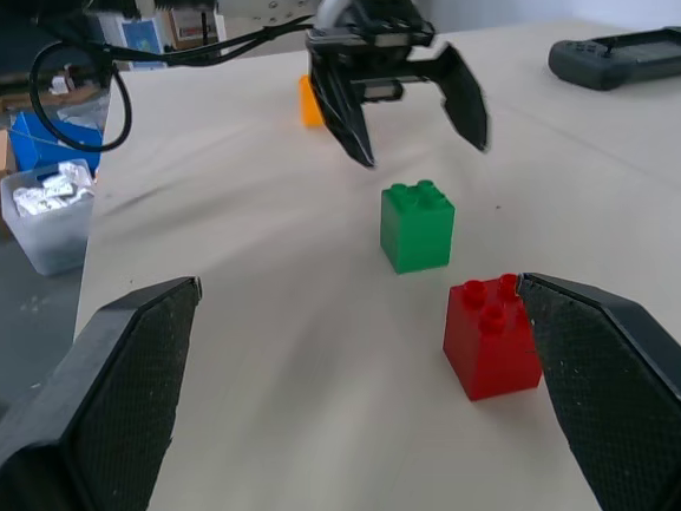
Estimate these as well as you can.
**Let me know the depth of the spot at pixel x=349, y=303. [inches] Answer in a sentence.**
The camera sees the spot at pixel x=349, y=303 at a depth of 9.5 in.

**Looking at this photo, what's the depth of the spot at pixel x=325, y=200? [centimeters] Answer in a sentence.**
In camera coordinates, the spot at pixel x=325, y=200 has a depth of 32.4 cm.

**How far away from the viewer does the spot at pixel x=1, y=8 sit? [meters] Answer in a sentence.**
The camera sees the spot at pixel x=1, y=8 at a depth of 0.252 m.

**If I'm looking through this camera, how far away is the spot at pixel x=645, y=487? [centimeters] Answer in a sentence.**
The spot at pixel x=645, y=487 has a depth from the camera of 6.4 cm.

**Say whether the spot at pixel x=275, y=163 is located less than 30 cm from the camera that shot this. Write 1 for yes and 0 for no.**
0

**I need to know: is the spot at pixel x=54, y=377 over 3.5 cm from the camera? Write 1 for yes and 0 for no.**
1

